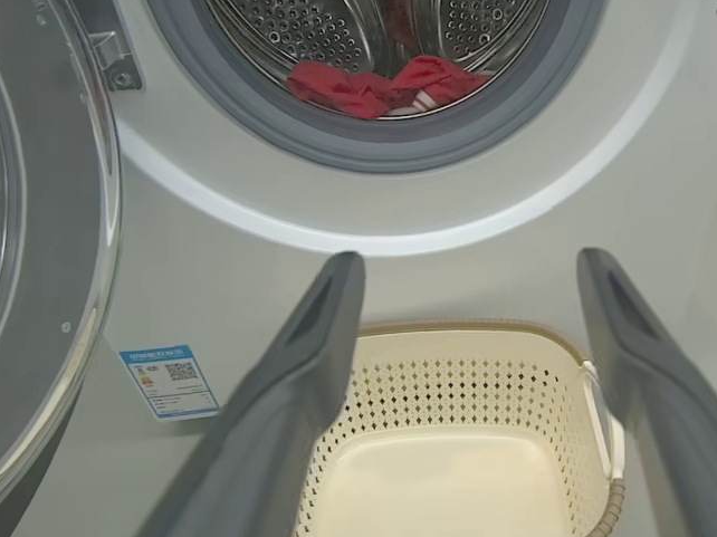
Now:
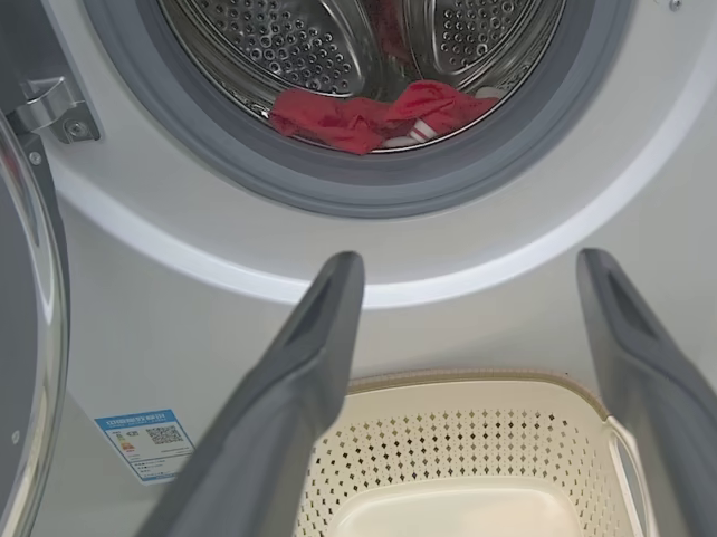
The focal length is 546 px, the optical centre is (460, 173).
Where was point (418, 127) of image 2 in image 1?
[420, 97]
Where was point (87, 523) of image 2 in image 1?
[105, 456]
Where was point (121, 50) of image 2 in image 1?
[164, 11]
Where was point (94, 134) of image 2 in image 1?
[137, 84]
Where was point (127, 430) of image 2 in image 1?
[148, 364]
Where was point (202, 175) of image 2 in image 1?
[227, 127]
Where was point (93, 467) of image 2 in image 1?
[111, 408]
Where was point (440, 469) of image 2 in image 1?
[431, 416]
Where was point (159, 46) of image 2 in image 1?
[196, 9]
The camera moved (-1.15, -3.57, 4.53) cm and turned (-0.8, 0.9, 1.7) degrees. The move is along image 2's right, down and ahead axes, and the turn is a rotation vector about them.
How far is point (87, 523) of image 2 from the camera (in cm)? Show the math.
Match in image 1: (105, 456)
Lens distortion: too large to triangulate
Depth by eye: about 48.0 cm
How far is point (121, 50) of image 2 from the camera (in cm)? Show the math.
Match in image 1: (164, 11)
Lens distortion: small
Without the rotation = (164, 11) rotated by (0.8, -0.9, -1.7) degrees = (147, 10)
Parallax in y = 10 - 50 = -40 px
Pixels from centre = 10 - 173 = -163 px
Depth = (focal length * move down - pixels from centre * move ahead) / parallax = (546 * (-3.57) - (-163) * 4.53) / (-40) = (-1949.22 - (-738.39)) / (-40) = -1210.83 / (-40) = 30.3 cm
